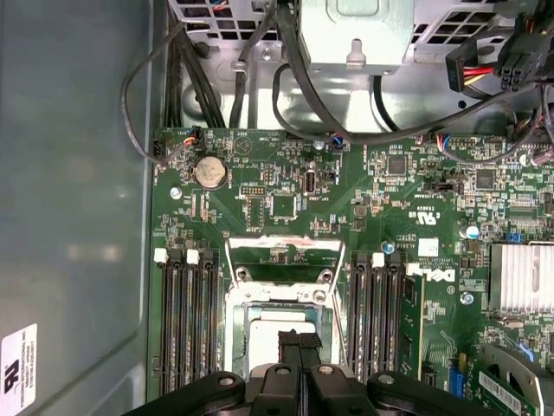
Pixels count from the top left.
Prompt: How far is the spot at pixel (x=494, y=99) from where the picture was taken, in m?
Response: 0.203 m

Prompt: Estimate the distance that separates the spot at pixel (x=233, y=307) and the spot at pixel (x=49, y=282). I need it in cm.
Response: 11.5 cm

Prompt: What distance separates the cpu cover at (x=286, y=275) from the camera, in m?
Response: 0.228 m

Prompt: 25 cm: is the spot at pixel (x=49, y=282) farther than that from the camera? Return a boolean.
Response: False

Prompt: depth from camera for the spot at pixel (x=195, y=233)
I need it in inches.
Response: 9.0 in

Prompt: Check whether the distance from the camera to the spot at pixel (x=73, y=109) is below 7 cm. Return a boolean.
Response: False

